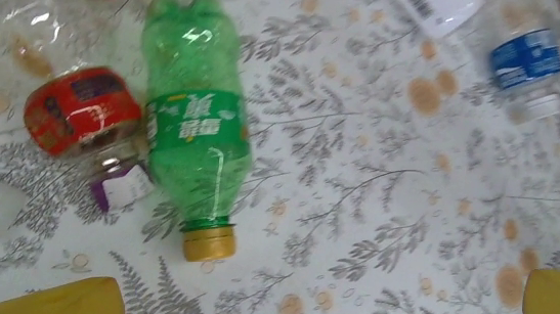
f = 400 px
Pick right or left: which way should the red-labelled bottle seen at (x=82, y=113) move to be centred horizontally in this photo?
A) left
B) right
B)
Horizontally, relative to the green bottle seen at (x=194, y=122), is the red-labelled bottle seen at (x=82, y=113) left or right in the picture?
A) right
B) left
B)
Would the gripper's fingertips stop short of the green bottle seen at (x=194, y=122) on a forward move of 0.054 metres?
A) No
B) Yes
B)
